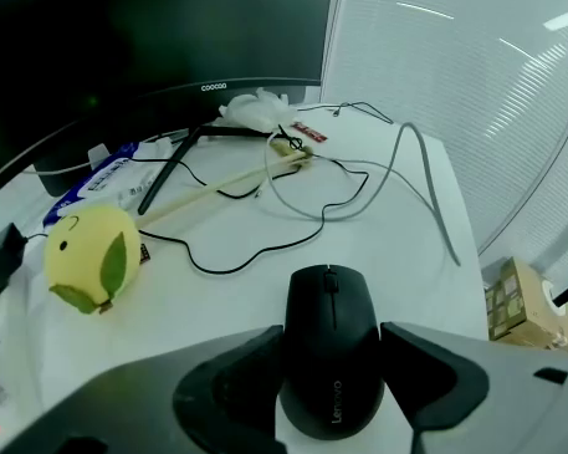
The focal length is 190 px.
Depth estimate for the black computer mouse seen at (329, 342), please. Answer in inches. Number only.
3.5
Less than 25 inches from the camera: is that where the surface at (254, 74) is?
Yes.
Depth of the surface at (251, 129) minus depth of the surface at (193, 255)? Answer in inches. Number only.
7.3
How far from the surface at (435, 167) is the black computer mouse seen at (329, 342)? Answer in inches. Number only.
19.2
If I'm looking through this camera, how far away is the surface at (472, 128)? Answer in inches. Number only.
19.5
